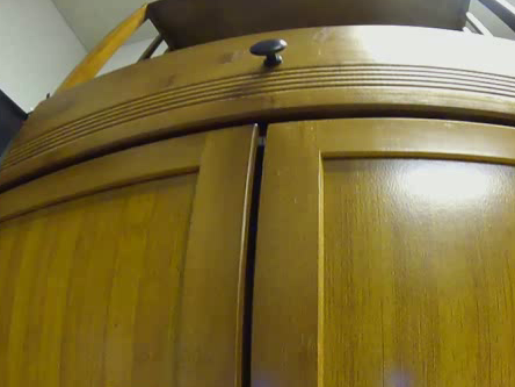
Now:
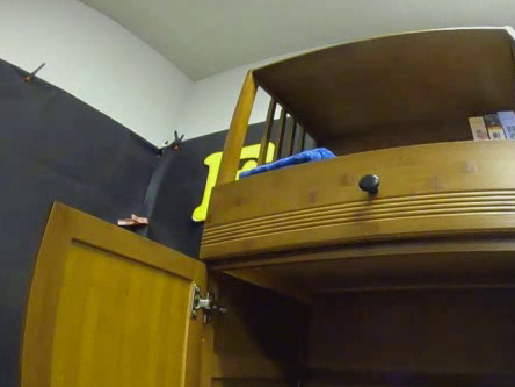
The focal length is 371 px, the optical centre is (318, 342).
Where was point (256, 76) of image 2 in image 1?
[149, 8]
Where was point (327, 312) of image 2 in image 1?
hidden
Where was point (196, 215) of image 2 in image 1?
hidden
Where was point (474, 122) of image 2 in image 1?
hidden
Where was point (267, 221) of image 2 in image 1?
[96, 119]
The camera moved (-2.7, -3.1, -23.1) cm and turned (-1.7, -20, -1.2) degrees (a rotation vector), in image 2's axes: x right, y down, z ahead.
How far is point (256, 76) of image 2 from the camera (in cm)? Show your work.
Match in image 1: (149, 8)
Lens distortion: too large to triangulate
Estimated depth ≈ 63.1 cm
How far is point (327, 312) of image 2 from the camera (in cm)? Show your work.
Match in image 1: hidden, so can't triangulate
Estimated depth ≈ 82.3 cm
